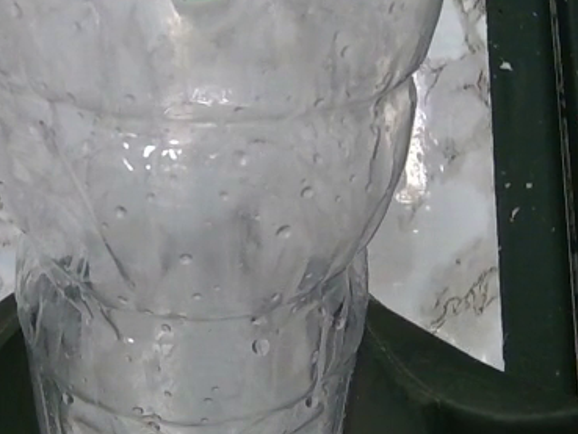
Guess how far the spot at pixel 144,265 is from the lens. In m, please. Looks like 0.067 meters.
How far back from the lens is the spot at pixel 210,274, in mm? Around 68 millimeters.
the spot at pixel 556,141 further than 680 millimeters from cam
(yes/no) No
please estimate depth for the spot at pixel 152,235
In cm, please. I'd estimate 6.5 centimeters.
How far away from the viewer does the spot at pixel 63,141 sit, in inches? 2.4 inches or so.
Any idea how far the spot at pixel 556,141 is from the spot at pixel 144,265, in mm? That's roughly 271 millimeters.
